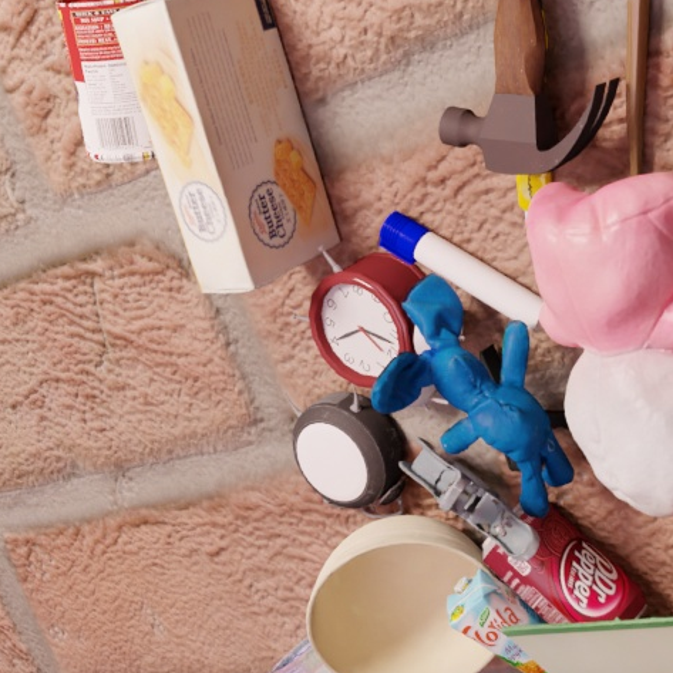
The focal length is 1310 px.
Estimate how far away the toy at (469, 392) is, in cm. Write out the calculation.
Edges: (397, 355), (572, 479)
True span ≈ 14.3 cm
Span in the image = sqrt((572 - 397)^2 + (479 - 355)^2) = 214 px
Depth = focal length * true span / span in the image = 1310 * 14.3 / 214 = 87.5 cm
